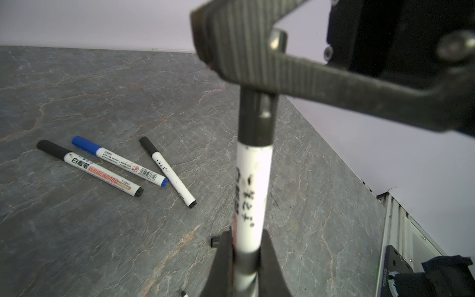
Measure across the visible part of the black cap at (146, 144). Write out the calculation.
Actual size: about 3.4 cm
Opposite edges: (141, 137), (154, 153)
Size in the image = sqrt((154 - 141)^2 + (153 - 137)^2) = 21 px
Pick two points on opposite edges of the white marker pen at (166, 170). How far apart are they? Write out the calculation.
Actual size: about 13.8 cm
Opposite edges: (142, 137), (193, 206)
Size in the image = sqrt((193 - 142)^2 + (206 - 137)^2) = 86 px
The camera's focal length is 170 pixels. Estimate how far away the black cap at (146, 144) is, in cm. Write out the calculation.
Distance from the camera = focal length * actual size / size in the image = 170 * 3.4 / 21 = 27.5 cm
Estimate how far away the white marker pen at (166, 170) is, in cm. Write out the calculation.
Distance from the camera = focal length * actual size / size in the image = 170 * 13.8 / 86 = 27.3 cm
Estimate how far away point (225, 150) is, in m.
0.36
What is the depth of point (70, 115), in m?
0.26
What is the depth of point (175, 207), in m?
0.25
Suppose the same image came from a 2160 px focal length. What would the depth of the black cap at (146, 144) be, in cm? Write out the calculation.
Distance from the camera = focal length * actual size / size in the image = 2160 * 3.4 / 21 = 349.7 cm
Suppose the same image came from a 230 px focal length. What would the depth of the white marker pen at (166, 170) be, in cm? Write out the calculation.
Distance from the camera = focal length * actual size / size in the image = 230 * 13.8 / 86 = 36.9 cm
